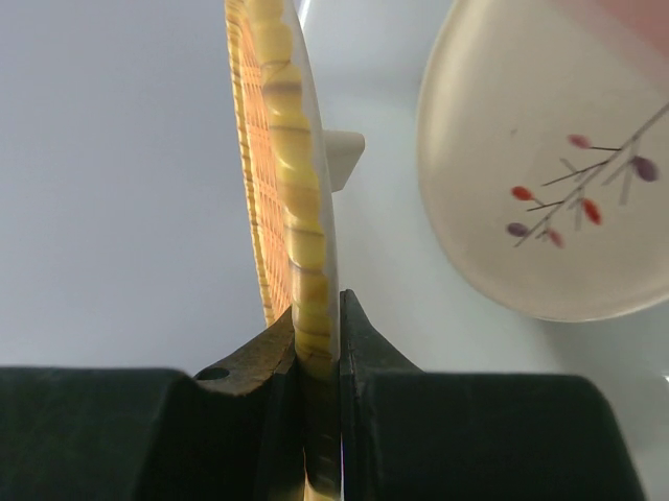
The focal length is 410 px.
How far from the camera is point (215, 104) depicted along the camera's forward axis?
432 millimetres

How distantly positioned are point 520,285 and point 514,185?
0.055m

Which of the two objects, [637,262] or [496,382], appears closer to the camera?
[496,382]

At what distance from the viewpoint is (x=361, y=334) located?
9.9 centimetres

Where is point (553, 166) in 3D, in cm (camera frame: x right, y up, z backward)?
(10.4, 4.0, -20.1)

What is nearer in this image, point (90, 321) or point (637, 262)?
point (637, 262)

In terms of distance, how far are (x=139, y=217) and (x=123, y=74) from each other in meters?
0.206

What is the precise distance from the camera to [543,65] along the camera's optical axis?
0.673 ft

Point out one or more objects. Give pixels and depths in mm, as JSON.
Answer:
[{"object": "tan woven plate", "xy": [298, 198], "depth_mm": 80}, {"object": "leaf sprig", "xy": [554, 177], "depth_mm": 200}]

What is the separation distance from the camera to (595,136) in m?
0.181

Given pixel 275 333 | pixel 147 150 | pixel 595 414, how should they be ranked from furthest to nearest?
1. pixel 147 150
2. pixel 275 333
3. pixel 595 414

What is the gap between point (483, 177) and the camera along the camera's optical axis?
24.4cm

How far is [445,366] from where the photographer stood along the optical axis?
24.0 cm

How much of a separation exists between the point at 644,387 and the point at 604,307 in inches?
2.62

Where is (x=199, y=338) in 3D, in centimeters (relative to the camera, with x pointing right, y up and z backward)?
(-29.6, -18.7, -84.5)

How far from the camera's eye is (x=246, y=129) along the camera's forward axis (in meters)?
0.241

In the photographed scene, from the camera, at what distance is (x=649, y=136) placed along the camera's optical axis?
0.529 feet

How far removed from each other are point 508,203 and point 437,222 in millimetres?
60
